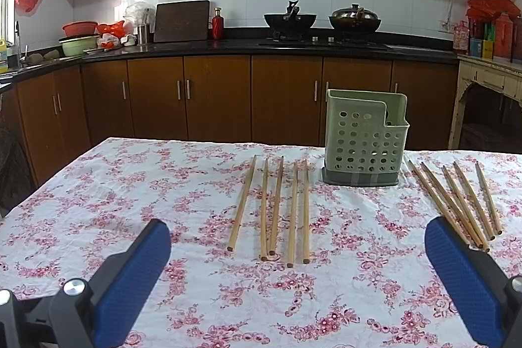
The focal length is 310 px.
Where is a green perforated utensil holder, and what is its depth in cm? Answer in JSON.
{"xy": [365, 138], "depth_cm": 45.7}
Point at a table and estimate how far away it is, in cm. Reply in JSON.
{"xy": [301, 334], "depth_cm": 22.7}
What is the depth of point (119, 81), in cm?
157.8
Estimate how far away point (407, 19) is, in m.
1.99
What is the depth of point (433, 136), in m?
1.71
